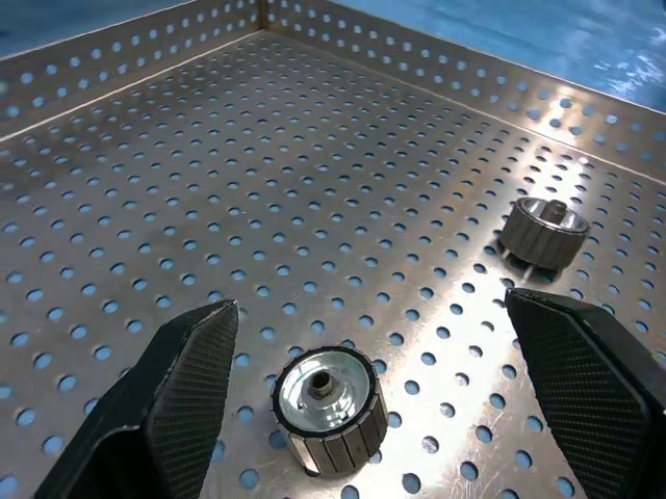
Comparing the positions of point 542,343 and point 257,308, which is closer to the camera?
point 542,343

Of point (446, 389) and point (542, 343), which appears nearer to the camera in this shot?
point (542, 343)

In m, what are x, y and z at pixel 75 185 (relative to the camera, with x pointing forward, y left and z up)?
(0.289, 0.185, 0.048)

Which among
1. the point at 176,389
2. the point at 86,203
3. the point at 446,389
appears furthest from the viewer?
the point at 86,203

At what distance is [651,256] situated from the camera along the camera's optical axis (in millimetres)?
279

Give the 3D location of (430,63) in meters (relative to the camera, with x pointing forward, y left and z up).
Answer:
(0.398, -0.093, 0.184)

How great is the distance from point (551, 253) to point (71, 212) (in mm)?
309

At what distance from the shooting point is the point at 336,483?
178 millimetres

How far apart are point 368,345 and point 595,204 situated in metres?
0.222

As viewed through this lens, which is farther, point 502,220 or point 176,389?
point 502,220

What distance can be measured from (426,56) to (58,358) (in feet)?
1.264

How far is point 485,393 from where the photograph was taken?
0.208 meters

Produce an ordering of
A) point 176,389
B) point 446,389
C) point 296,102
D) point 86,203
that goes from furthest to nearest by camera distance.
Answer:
1. point 296,102
2. point 86,203
3. point 446,389
4. point 176,389

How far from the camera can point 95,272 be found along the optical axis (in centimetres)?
24.4

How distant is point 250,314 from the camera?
0.231m

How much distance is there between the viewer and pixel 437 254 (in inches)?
10.67

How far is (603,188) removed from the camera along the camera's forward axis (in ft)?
1.077

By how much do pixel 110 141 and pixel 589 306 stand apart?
34.5 centimetres

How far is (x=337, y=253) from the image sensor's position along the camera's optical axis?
26.7 cm

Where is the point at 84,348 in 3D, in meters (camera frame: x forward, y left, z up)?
(0.214, 0.132, -0.051)

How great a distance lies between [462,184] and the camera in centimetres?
32.1

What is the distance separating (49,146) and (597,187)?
43.5 centimetres
